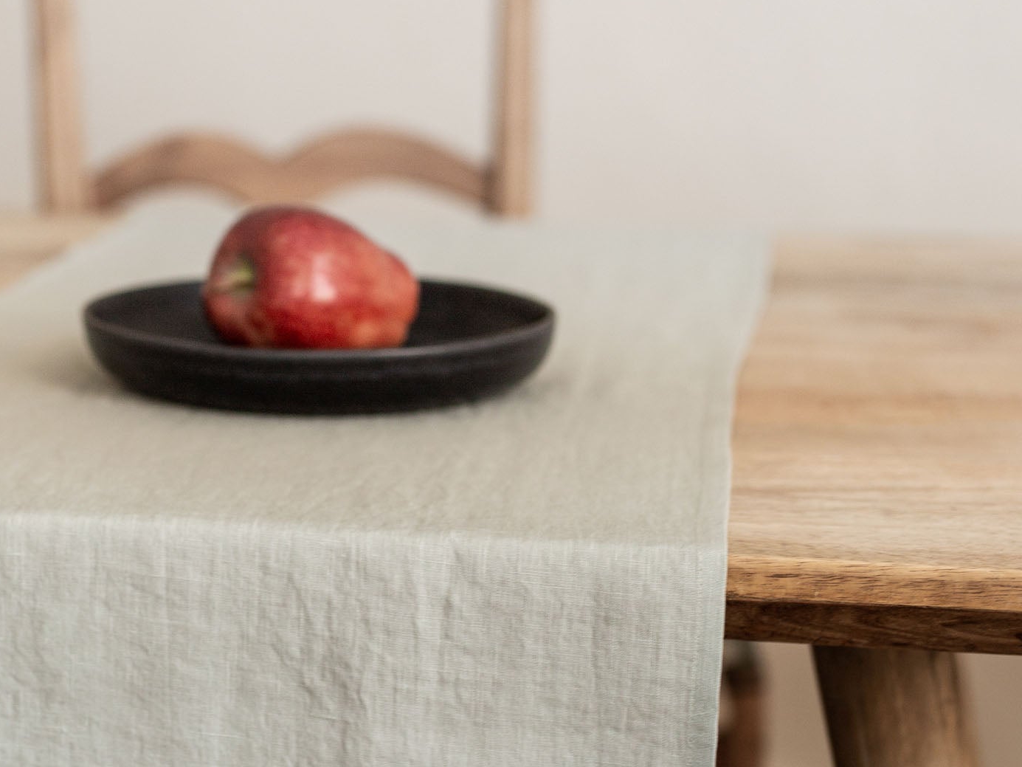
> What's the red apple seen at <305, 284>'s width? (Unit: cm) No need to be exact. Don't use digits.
Six centimetres.
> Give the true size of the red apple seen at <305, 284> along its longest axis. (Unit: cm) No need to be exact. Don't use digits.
Nine centimetres.
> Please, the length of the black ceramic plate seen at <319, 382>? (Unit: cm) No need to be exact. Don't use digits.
Twenty centimetres.
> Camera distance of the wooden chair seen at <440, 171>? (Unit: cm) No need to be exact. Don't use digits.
Two hundred twenty-nine centimetres.
